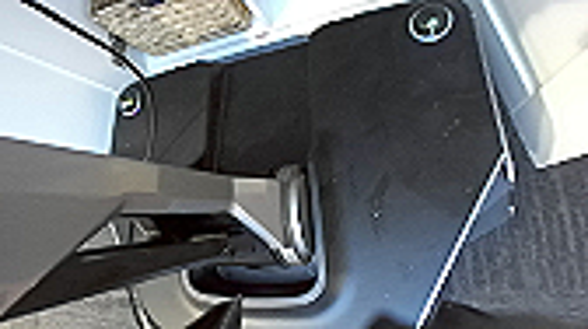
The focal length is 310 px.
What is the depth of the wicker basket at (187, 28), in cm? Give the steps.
Real size ≈ 30.3 cm
Edges: (110, 28), (243, 28)
Apparent size = 243 - 110 = 133 px
Distance = focal length × real size / apparent size = 310 × 30.3 / 133 = 70.6 cm
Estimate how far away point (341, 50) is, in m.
0.470
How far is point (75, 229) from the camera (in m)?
0.148
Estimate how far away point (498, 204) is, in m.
0.375
